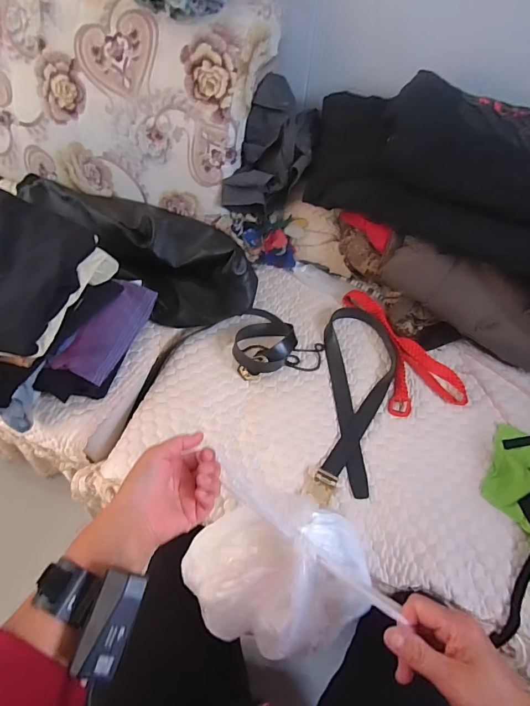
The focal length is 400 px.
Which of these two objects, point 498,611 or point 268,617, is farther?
point 498,611

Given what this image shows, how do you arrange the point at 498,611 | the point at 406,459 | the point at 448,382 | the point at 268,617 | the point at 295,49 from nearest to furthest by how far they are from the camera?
1. the point at 268,617
2. the point at 498,611
3. the point at 406,459
4. the point at 448,382
5. the point at 295,49

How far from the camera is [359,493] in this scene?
68.4 cm

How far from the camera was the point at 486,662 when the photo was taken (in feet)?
1.008

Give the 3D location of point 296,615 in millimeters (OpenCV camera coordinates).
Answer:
(30, 251, 384)

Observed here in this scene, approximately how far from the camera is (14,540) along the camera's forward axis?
109.5 cm

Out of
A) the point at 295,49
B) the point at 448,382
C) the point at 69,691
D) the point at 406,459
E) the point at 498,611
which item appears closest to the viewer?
the point at 69,691

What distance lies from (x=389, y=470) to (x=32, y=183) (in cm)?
102.1

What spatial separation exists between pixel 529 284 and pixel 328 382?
1.348 feet

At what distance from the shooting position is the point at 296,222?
0.936m

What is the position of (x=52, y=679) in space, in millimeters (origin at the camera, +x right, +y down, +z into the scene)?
(-150, 231, 285)

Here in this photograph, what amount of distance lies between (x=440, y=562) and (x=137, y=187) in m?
0.969

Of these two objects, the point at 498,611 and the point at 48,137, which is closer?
the point at 498,611

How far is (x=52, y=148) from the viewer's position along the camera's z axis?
37.33 inches

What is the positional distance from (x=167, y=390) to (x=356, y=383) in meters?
0.373

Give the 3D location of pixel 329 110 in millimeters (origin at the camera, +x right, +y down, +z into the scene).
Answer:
(145, -547, 905)

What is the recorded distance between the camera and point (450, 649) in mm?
319

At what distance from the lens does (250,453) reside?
2.383 feet

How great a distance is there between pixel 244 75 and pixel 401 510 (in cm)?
87.6

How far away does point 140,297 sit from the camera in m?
0.829

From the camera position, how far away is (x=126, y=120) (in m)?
0.866

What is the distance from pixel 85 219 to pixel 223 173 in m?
0.322

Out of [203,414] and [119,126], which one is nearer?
[203,414]
